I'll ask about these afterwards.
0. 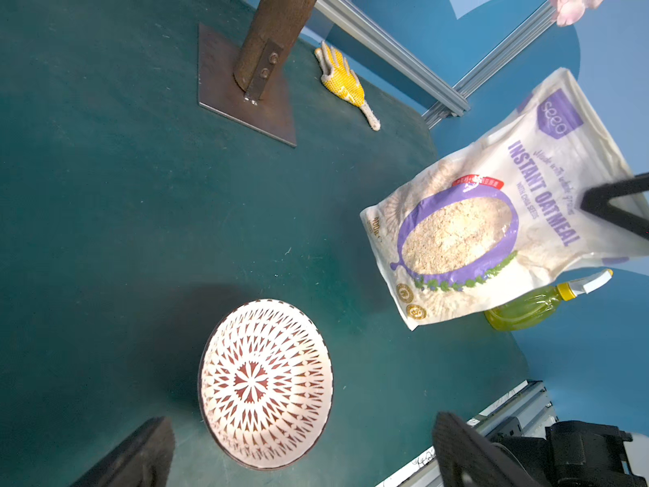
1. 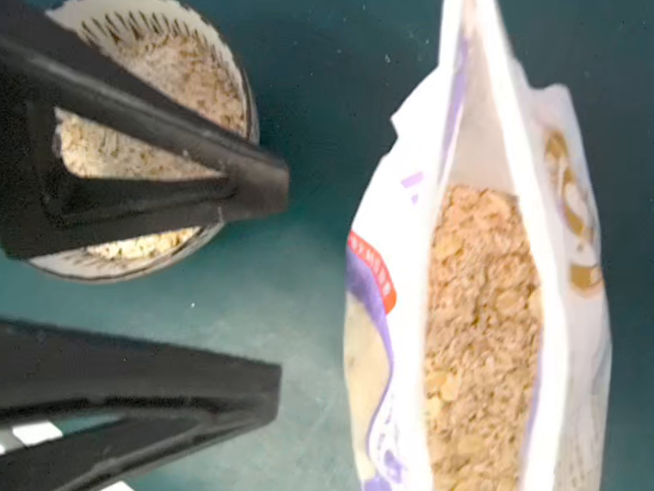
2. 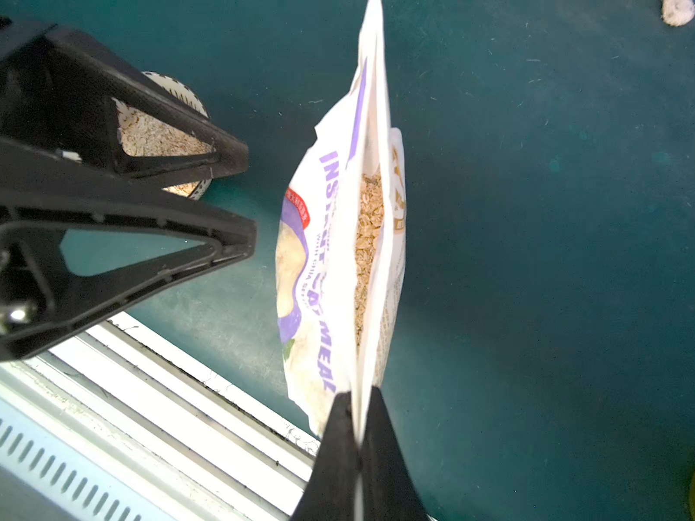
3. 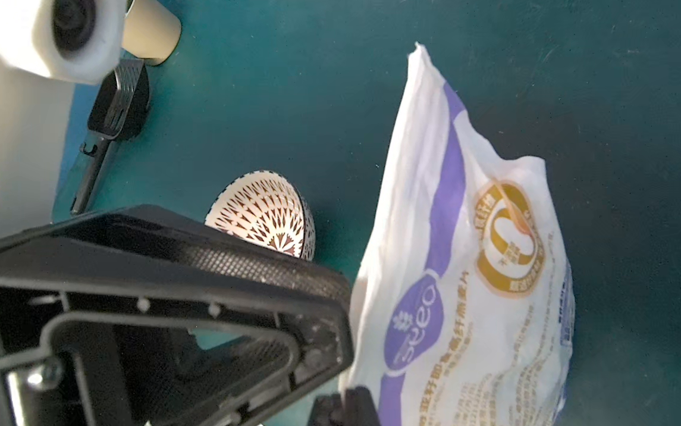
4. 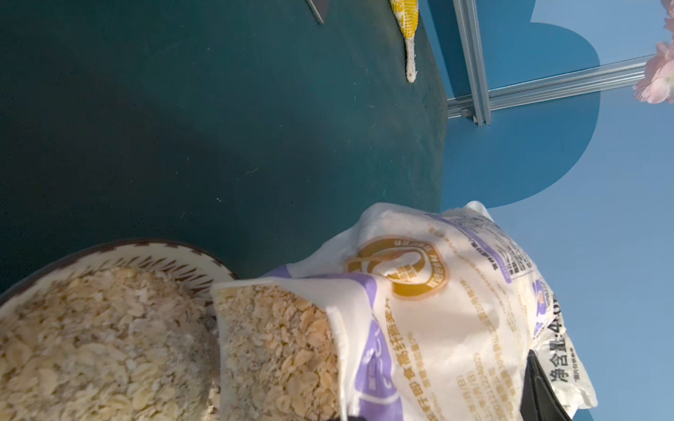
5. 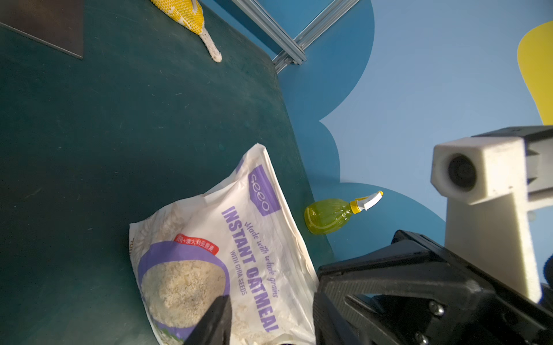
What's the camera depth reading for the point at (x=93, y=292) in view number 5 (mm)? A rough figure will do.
188 mm
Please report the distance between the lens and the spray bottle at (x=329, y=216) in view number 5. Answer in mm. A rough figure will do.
525 mm
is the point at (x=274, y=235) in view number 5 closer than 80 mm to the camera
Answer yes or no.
No
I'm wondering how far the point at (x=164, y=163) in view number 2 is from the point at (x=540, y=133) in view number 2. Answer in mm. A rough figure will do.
348 mm
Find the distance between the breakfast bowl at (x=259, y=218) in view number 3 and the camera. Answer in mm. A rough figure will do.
362 mm
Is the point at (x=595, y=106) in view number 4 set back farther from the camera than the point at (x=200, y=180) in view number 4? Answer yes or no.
Yes
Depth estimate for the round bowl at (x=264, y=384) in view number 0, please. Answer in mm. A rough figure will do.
230 mm
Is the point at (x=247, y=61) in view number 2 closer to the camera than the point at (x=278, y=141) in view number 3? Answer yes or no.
Yes
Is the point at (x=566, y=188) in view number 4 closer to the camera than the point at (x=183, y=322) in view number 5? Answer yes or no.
No
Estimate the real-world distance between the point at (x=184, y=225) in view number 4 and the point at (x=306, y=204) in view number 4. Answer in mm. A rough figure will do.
113 mm
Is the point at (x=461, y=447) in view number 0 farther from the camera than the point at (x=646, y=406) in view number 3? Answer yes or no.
No
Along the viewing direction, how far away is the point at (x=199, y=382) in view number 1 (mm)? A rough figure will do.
134 mm
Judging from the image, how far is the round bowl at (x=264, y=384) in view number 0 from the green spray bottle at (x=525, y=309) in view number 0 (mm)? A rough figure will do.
566 mm
